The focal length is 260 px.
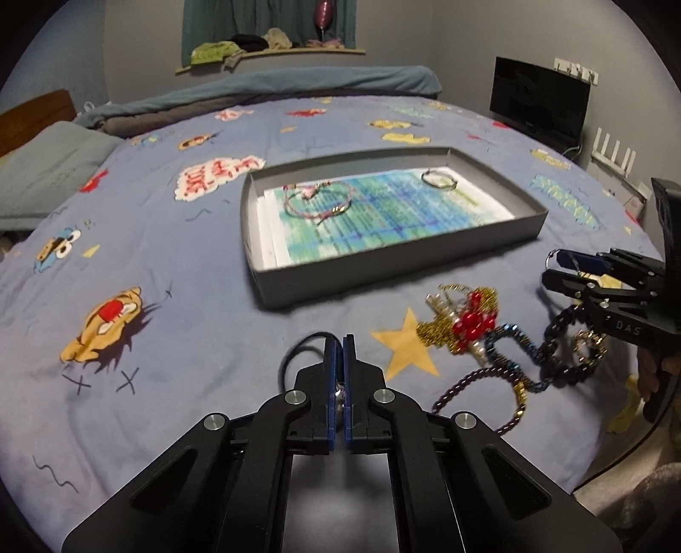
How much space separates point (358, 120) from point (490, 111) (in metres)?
1.545

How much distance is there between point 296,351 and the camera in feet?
0.510

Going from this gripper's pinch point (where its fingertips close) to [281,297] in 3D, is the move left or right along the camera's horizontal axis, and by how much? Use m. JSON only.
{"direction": "left", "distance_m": 0.039}

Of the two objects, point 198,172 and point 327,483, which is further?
point 198,172

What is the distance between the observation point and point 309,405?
70mm

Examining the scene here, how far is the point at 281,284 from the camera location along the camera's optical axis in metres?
0.165

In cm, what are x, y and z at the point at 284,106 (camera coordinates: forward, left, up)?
(78.5, 20.4, 63.3)

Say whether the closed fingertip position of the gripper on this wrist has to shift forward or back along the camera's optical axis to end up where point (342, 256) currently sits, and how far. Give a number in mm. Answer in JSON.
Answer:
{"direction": "forward", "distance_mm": 32}

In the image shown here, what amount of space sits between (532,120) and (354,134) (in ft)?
4.698

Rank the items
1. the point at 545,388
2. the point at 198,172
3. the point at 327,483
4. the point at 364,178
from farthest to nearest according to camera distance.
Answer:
1. the point at 198,172
2. the point at 364,178
3. the point at 545,388
4. the point at 327,483

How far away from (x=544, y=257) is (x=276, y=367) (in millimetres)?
268

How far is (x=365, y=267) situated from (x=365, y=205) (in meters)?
0.123

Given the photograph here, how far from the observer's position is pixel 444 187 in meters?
0.306

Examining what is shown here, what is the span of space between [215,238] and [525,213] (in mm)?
342

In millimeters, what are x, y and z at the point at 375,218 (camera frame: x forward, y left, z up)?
(255, -34, 63)

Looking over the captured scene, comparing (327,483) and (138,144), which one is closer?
(327,483)

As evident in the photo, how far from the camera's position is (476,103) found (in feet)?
4.869

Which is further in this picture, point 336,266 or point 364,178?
point 364,178

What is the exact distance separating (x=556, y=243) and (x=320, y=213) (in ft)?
0.907

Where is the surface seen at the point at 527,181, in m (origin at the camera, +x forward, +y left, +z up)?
(0.351, -0.330, 0.176)

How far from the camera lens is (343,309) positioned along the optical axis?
0.580 ft

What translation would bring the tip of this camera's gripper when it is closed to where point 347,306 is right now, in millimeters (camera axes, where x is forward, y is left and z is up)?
(48, -5, 18)

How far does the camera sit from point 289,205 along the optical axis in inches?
11.02

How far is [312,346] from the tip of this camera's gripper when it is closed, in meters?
0.033

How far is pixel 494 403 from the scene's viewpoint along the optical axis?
0.449ft

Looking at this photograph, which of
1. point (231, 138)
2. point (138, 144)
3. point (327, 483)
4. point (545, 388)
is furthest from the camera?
point (138, 144)

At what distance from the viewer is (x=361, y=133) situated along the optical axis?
0.486 m
